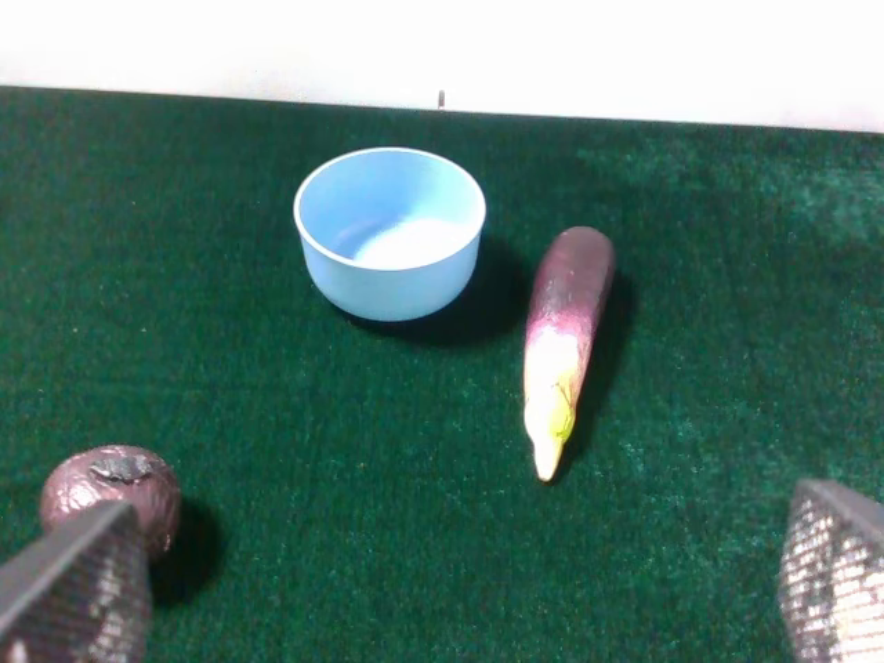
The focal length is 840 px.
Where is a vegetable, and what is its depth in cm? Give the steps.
Position in the image: (564, 339)
Endpoints: (525, 343), (588, 360)
Size in pixels = √((588 - 525)² + (360 - 343)²) = 65 px
Actual size ≈ 3.6 cm
Distance = focal length × actual size / size in pixels = 840 × 3.6 / 65 = 46.5 cm
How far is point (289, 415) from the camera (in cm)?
46.8
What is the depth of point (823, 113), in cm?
67.8
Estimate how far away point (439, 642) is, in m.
0.39
